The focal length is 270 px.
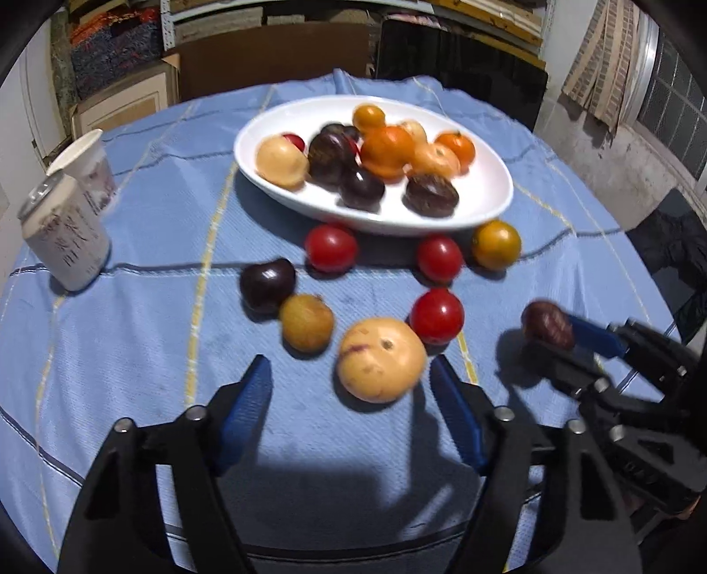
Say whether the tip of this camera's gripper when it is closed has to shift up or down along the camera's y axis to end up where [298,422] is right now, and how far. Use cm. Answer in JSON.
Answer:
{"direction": "down", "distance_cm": 2.9}

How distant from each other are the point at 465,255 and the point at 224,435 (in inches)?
7.36

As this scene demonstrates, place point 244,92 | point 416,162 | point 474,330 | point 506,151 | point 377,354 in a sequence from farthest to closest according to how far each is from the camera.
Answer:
point 244,92, point 506,151, point 416,162, point 474,330, point 377,354

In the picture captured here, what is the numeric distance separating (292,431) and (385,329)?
0.220 feet

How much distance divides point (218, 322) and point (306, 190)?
11.9 centimetres

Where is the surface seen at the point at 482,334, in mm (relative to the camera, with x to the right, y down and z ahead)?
(83, 27, 154)

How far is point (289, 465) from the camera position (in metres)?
0.107

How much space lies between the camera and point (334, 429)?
0.119 metres

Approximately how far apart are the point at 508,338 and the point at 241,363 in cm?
16.2

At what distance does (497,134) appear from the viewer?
1.143 ft

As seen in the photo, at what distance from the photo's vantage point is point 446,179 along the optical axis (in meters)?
0.204

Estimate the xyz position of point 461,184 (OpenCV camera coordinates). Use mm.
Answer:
(109, -103, 232)

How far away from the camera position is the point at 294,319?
12.5 centimetres

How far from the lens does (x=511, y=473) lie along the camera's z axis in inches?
1.83

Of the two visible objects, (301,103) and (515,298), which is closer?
(515,298)

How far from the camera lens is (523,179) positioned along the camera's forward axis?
26.4 centimetres

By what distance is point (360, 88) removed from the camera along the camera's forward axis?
0.396 meters

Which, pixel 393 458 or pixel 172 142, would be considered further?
pixel 172 142

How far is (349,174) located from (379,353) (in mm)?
125

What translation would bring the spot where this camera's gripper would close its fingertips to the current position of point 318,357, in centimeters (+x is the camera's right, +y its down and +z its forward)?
(-1.6, 0.0, 0.8)

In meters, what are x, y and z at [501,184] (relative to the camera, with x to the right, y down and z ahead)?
(0.139, -0.098, 0.207)

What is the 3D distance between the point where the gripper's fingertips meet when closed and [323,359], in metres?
0.015

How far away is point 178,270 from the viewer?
6.31 inches

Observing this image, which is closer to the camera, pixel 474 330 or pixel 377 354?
pixel 377 354

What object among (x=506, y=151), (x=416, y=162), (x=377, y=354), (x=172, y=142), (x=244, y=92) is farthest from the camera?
(x=244, y=92)

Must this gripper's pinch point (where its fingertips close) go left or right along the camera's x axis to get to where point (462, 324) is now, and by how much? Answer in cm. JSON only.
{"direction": "right", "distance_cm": 6.1}

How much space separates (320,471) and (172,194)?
251 mm
